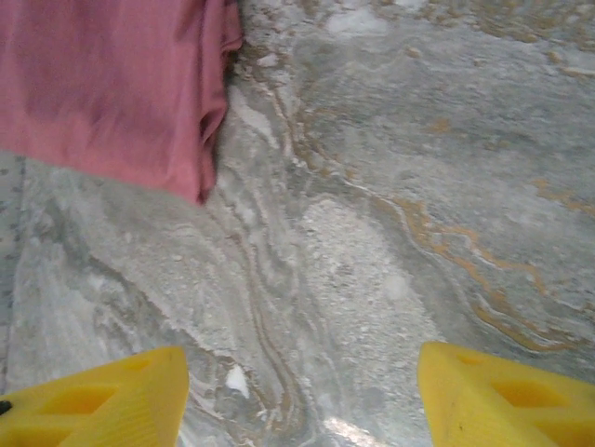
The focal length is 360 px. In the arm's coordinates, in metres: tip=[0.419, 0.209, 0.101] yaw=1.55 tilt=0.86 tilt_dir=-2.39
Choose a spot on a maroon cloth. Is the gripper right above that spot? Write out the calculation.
Maroon cloth: pixel (141, 60)
Where the gripper would land: (423, 323)
Offset right in the picture ≈ -0.188 m
Offset up in the picture ≈ 0.183 m
Picture right, in the arm's axes = (cos(yaw), sin(yaw)) = (cos(1.55), sin(1.55)) = (0.021, 1.000)
Picture up, in the arm's axes = (-sin(yaw), cos(yaw)) = (-1.000, 0.021)
Move = offset right * picture right + offset up * picture up = -0.188 * (0.021, 1.000) + 0.183 * (-1.000, 0.021) = (-0.187, -0.184) m
Goal = tip + move = (0.419, 0.209) + (-0.187, -0.184) = (0.232, 0.025) m
Length of the move = sqrt((-0.187)^2 + (-0.184)^2) = 0.262 m
Lined up (within 0.02 m)? 0.262 >= 0.02, so no
